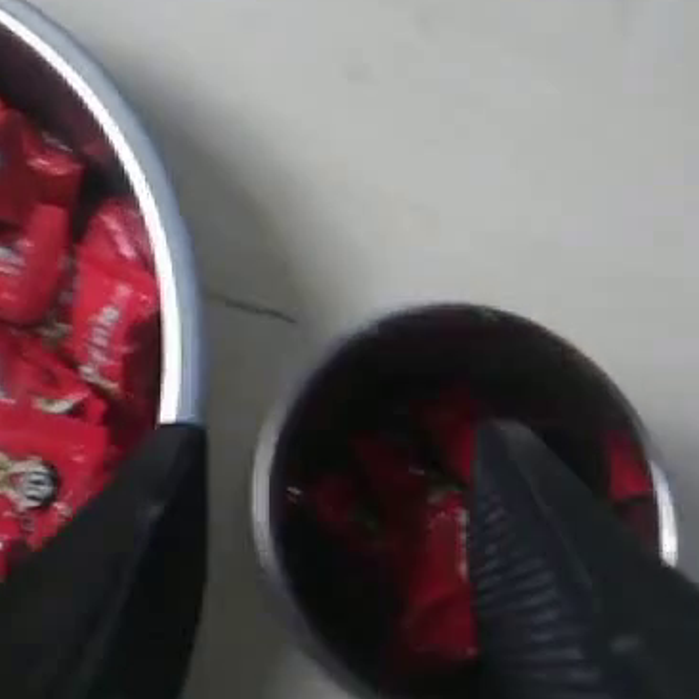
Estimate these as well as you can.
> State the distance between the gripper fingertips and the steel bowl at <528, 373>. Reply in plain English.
Right now, the steel bowl at <528, 373> is 6.3 cm from the gripper tips.
